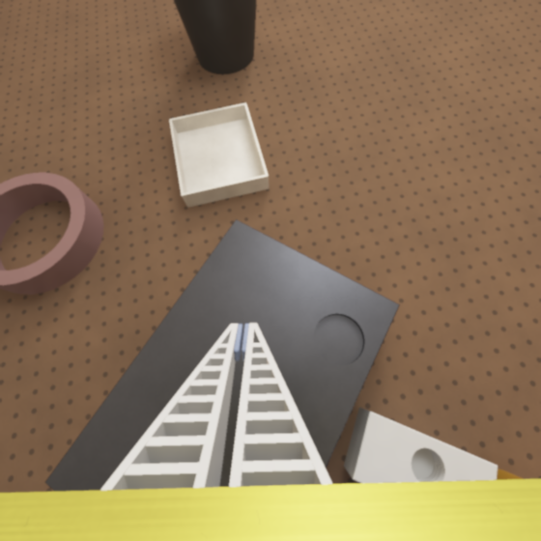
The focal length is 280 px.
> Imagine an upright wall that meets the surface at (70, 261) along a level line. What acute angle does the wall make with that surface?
0°
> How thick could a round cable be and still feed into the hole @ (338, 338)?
3.0 cm
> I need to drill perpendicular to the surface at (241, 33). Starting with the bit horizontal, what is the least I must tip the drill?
9°
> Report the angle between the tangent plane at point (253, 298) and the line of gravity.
90°
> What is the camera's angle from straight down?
21°
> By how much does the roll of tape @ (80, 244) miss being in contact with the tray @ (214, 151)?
7.3 cm
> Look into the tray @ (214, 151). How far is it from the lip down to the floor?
1.5 cm
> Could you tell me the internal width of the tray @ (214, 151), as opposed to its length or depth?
6.9 cm
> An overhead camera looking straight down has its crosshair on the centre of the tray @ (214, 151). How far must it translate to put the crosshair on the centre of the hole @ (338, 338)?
18.9 cm
